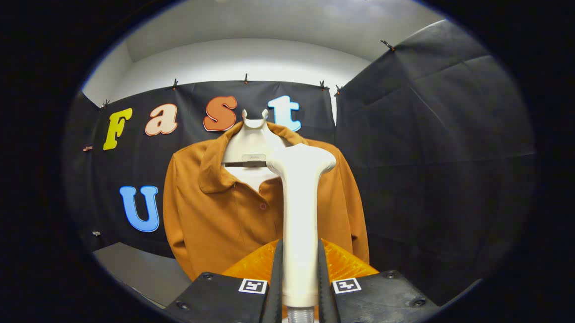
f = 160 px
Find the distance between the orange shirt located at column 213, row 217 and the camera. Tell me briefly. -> 28.4 cm.
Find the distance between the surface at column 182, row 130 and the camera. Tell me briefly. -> 81.2 cm.
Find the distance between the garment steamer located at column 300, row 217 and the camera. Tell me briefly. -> 12.6 cm.
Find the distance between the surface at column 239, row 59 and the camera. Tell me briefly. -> 104.2 cm.
